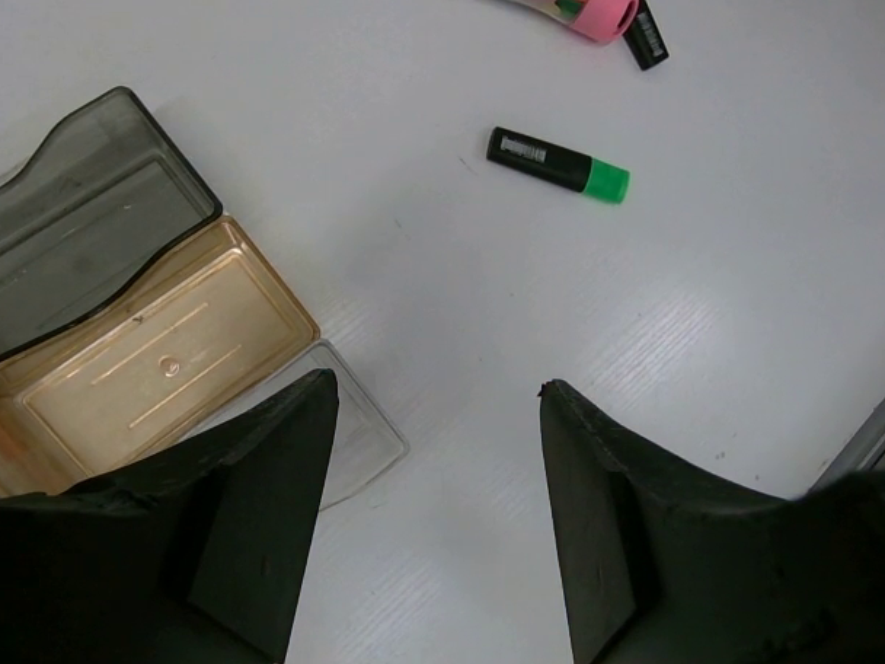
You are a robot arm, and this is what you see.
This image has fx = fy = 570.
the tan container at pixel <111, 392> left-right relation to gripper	Left.
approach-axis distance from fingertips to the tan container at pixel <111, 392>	95 mm.
